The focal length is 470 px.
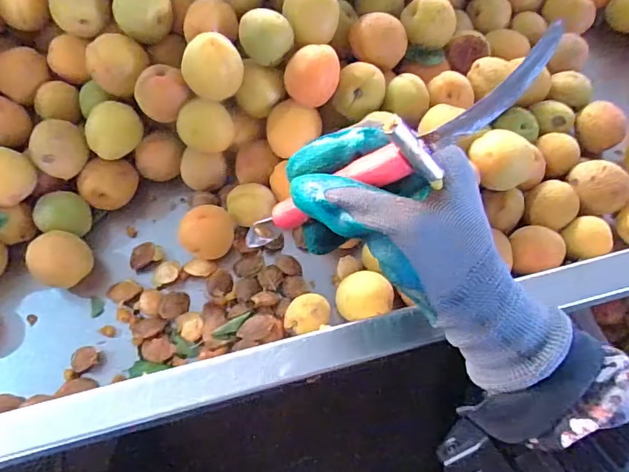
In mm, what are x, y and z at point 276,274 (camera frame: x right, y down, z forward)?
(-29, 30, 360)

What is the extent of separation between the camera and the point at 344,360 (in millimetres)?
300

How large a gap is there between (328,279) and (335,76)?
154 millimetres

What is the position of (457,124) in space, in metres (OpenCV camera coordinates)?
(0.062, -0.048, 0.205)

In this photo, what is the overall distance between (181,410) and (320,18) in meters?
0.30

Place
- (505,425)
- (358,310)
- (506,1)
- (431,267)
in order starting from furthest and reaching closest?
(506,1) → (358,310) → (505,425) → (431,267)

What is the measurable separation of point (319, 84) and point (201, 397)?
0.768 feet

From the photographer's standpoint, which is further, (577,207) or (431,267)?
(577,207)

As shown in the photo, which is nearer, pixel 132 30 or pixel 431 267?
pixel 431 267

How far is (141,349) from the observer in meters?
0.34

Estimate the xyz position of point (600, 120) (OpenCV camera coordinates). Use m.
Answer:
(0.236, -0.095, 0.390)

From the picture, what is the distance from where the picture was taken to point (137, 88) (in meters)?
0.35

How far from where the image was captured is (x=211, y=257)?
361mm

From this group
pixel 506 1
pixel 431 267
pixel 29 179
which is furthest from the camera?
pixel 506 1

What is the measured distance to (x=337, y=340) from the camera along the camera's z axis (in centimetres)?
30.2

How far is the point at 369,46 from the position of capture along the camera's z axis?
381 mm

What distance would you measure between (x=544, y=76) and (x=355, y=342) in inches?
11.42

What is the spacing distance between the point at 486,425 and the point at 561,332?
0.233 ft

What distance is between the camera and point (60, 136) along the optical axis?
0.35 meters

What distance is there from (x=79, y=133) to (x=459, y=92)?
29.9 cm

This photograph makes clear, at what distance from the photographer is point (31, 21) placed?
1.237ft

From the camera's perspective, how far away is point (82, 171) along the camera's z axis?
37.1 cm

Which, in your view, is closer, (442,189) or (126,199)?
(442,189)
